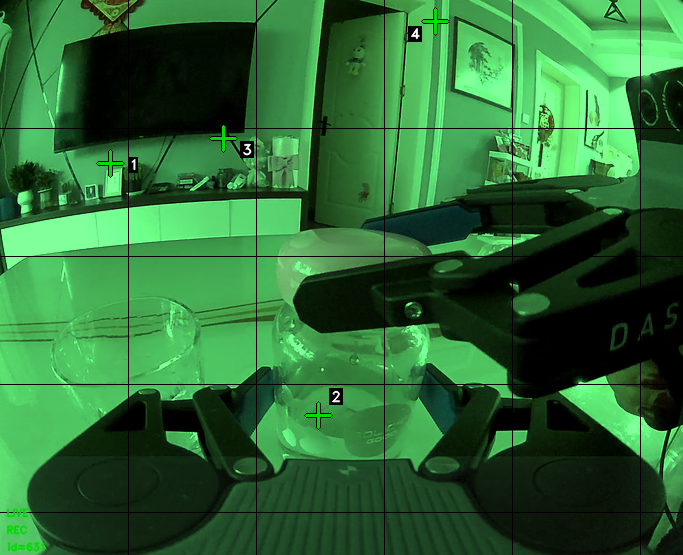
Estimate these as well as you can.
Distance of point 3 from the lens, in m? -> 1.59 m
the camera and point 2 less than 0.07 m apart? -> No
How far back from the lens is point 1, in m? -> 1.39 m
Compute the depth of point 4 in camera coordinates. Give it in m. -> 1.56 m
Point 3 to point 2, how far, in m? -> 1.80 m
